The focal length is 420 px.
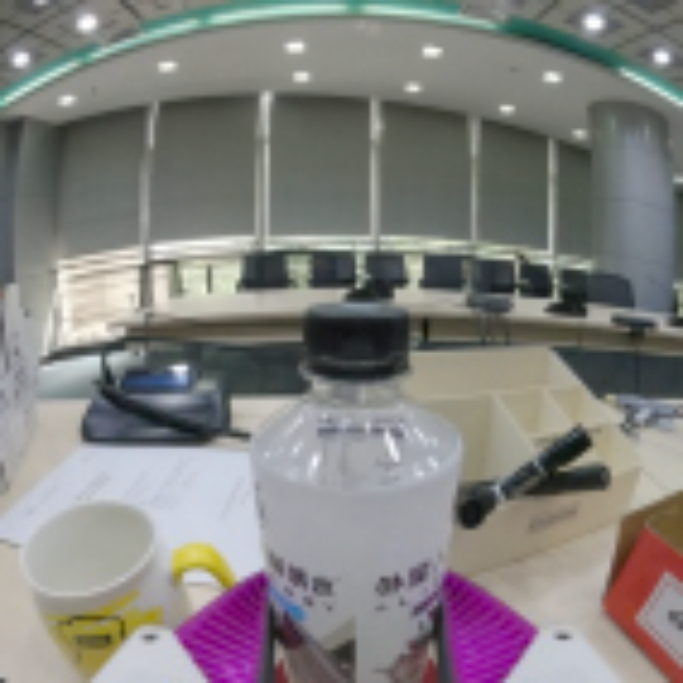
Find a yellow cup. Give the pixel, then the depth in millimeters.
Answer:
(117, 584), 136 millimeters

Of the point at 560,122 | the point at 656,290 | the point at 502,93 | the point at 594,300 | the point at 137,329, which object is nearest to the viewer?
the point at 137,329

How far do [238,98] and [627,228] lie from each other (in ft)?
15.31

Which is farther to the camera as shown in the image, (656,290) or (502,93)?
(502,93)

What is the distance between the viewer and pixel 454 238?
209.48 inches

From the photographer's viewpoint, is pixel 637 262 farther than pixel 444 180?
No

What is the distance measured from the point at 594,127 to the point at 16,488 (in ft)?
17.57

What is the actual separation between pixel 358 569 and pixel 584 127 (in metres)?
6.26

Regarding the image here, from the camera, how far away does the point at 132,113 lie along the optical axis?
4202 mm

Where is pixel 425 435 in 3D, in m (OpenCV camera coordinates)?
(0.022, 0.024, 0.106)

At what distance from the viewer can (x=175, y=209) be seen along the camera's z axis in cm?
460.0

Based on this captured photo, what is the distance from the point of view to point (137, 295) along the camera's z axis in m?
4.66

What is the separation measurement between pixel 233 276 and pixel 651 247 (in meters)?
4.62

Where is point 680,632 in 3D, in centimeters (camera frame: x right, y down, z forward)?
(19.3, 15.2, 12.8)

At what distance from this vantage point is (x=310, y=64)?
12.252 feet

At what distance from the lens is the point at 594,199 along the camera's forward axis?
3.91 metres

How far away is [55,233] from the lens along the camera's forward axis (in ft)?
13.57

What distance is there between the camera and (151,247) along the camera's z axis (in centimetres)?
461.6

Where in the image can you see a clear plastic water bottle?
(358, 478)
